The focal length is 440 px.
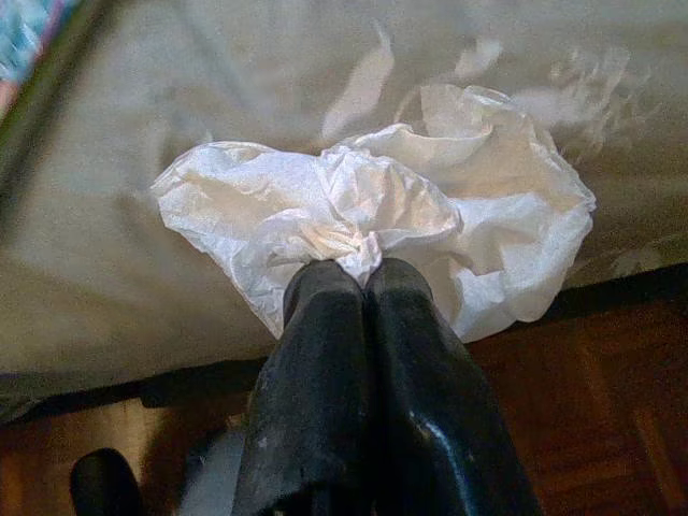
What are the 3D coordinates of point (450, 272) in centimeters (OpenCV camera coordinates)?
(2.7, 0.4, 11.0)

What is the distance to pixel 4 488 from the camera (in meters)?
0.63

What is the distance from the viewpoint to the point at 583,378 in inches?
27.20

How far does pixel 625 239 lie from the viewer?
0.983 feet

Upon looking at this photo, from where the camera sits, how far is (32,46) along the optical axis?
22.8cm

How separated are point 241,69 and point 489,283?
200 mm

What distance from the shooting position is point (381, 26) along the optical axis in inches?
9.86

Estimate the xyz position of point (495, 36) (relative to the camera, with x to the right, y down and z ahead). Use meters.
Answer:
(0.087, -0.128, 0.250)

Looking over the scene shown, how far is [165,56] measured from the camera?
0.24m

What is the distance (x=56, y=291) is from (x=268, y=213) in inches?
7.30

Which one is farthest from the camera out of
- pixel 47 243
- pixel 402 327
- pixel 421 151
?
pixel 47 243

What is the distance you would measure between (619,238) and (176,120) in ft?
0.97

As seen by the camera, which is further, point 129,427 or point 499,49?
point 129,427

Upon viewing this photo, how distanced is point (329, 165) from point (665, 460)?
83.1 cm

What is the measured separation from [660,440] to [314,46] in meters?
0.79

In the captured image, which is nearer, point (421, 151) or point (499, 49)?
point (421, 151)

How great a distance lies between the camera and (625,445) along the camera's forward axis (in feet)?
2.22

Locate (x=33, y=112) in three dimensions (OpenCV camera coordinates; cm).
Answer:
(-16.2, -7.5, 22.3)

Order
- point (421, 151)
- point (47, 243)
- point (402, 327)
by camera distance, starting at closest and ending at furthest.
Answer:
1. point (402, 327)
2. point (421, 151)
3. point (47, 243)

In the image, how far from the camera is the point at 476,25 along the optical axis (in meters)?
0.25

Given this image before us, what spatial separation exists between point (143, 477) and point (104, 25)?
622 mm

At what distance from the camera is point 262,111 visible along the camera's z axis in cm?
24.1
